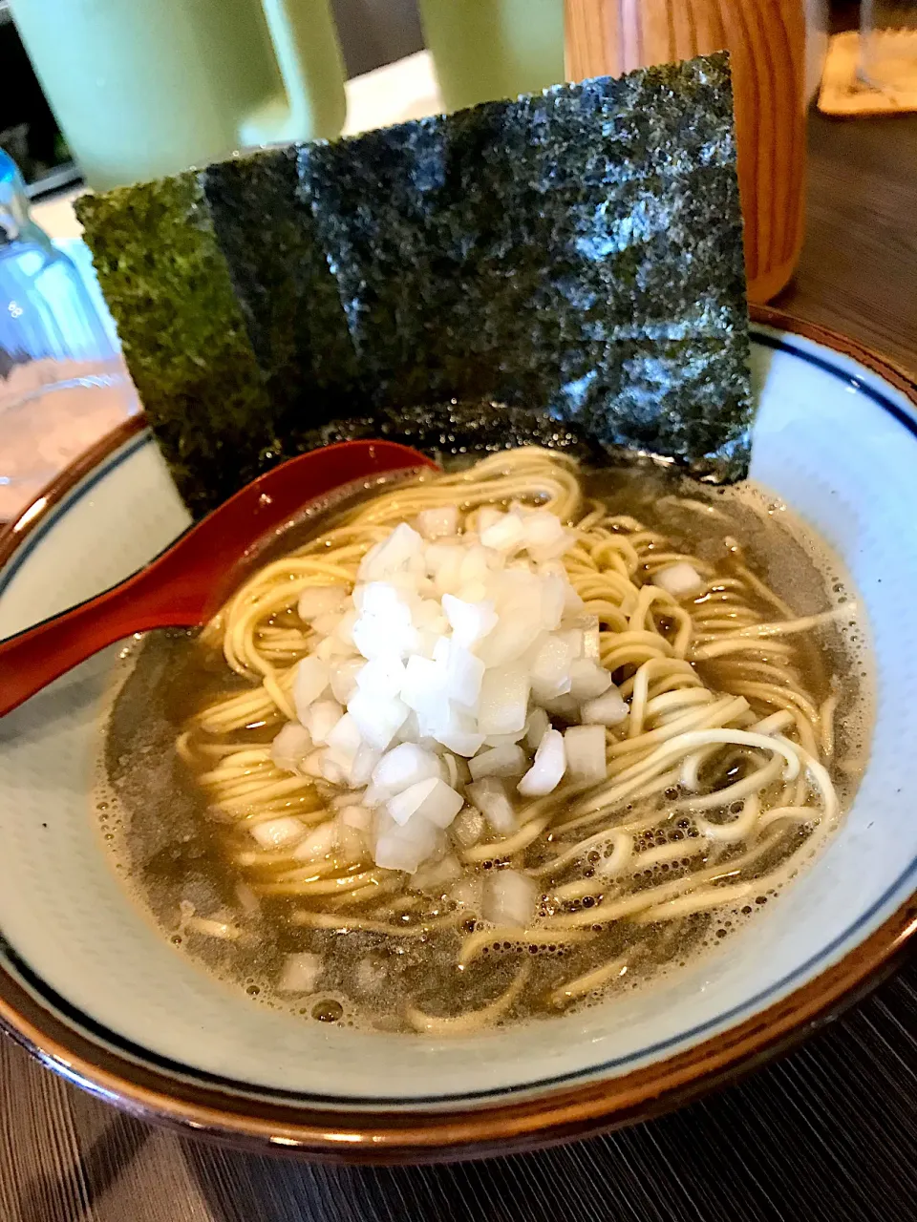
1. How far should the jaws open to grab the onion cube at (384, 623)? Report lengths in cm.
1.1
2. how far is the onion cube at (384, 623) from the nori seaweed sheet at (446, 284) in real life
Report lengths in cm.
8.8
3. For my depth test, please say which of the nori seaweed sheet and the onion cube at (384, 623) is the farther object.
nori seaweed sheet
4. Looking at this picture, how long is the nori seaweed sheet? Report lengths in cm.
13.5
